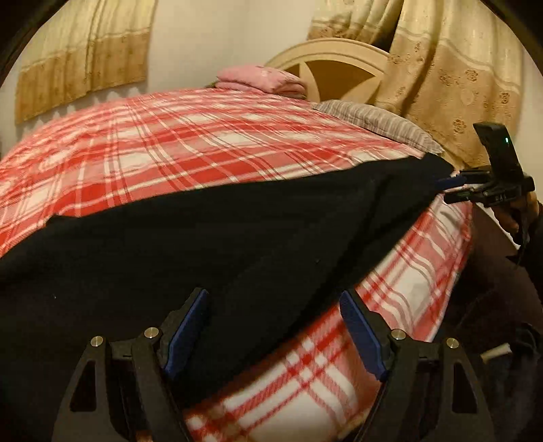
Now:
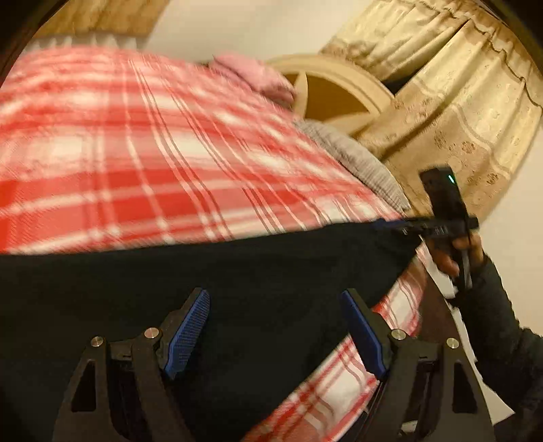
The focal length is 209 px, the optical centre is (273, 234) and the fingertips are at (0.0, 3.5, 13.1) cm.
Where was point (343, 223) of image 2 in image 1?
[373, 161]
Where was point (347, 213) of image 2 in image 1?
[376, 156]
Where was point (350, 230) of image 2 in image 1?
[381, 165]
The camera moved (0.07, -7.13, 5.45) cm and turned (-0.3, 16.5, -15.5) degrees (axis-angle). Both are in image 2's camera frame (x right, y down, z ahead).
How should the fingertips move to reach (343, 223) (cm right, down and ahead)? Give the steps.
Same point in image 1: (373, 161)
Lens distortion: too large to triangulate
Depth ≈ 30.0 cm
Right of the camera ≈ 10.4 cm
Down from the camera ≈ -1.5 cm
Offset = (right, down, depth) − fingertips = (10.4, -1.5, 30.0) − (0.0, 3.5, 13.1) = (10.4, -5.0, 16.9) cm
Between the fingers? no
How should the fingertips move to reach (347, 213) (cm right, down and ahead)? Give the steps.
Same point in image 1: (376, 156)
Lens distortion: too large to triangulate
Depth ≈ 34.7 cm
Right of the camera ≈ 12.8 cm
Down from the camera ≈ -3.7 cm
Offset = (right, down, depth) − fingertips = (12.8, -3.7, 34.7) − (0.0, 3.5, 13.1) = (12.8, -7.2, 21.6) cm
Between the fingers? no
